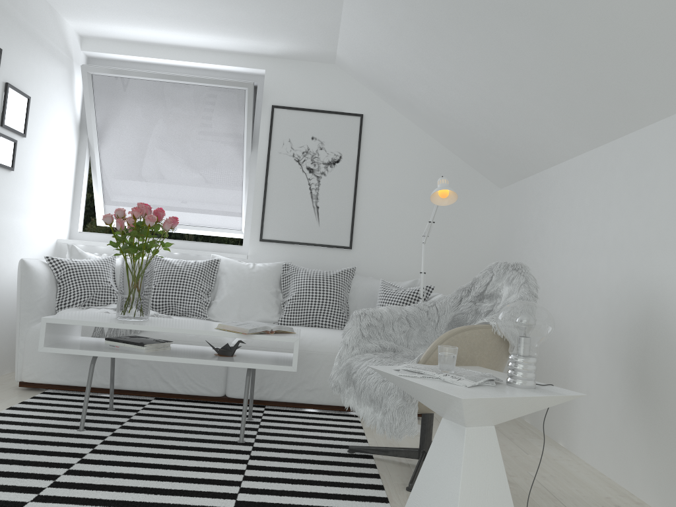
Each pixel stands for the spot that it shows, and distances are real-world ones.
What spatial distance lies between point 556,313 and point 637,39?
1.69 meters

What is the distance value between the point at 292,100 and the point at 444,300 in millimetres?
2342

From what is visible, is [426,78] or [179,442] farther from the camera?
[426,78]

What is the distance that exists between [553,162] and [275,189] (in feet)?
6.74

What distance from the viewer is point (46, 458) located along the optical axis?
233 centimetres

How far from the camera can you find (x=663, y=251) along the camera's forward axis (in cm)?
246

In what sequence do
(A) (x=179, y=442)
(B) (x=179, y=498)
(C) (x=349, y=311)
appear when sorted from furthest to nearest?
(C) (x=349, y=311)
(A) (x=179, y=442)
(B) (x=179, y=498)

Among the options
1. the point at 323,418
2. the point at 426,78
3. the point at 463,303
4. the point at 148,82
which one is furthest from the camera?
the point at 148,82

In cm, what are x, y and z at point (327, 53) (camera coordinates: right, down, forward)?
(-8, -151, 442)

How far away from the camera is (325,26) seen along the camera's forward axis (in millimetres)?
3944

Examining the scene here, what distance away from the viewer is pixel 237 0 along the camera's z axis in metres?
3.67

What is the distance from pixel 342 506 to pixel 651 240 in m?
1.71

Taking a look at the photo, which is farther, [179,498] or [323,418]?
[323,418]

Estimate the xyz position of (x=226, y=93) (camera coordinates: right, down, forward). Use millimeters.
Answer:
(-864, -1236, 4521)

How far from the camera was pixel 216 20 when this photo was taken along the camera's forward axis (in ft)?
13.1

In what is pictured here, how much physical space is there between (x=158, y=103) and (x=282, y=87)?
0.98 m

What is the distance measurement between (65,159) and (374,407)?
326 centimetres

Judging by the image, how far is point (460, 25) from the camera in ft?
9.64

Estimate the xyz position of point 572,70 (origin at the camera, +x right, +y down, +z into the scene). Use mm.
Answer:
(1065, -830, 2663)

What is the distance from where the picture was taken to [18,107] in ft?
12.0

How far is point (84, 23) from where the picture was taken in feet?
13.9

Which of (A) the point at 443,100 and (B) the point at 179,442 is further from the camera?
(A) the point at 443,100

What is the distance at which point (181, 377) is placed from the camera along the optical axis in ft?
11.3
